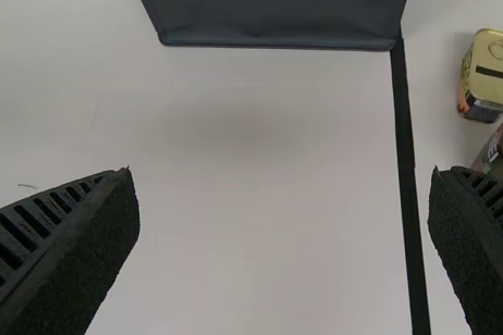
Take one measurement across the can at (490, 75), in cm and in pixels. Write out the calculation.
Physical size ≈ 11.0 cm
Endpoints: (484, 122), (496, 30)
Size in pixels = √((496 - 484)² + (122 - 30)²) = 93 px
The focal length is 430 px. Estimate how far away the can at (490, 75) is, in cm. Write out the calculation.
Depth = focal length · physical size / size in pixels = 430 · 11.0 / 93 = 50.9 cm
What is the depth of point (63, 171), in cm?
47.0
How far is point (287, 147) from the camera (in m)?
0.49
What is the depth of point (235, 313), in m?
0.41
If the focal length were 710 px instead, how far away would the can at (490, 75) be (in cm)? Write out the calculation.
Depth = focal length · physical size / size in pixels = 710 · 11.0 / 93 = 84.0 cm
